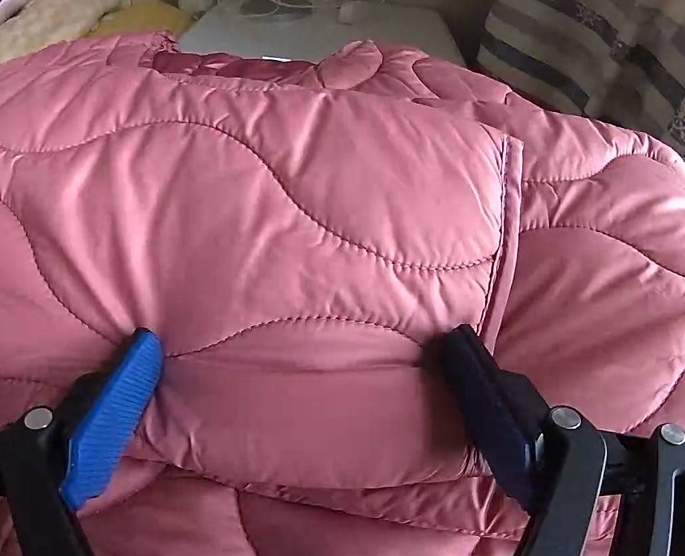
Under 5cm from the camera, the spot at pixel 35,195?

No.

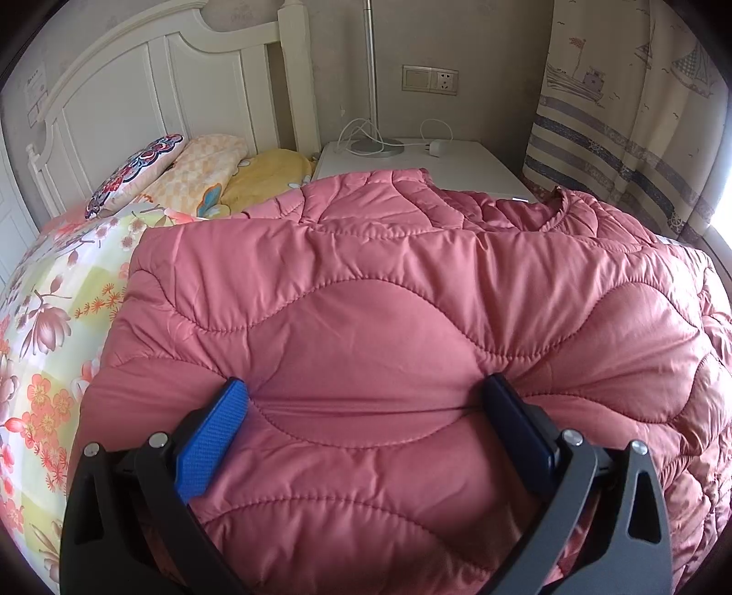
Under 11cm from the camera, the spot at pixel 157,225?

No.

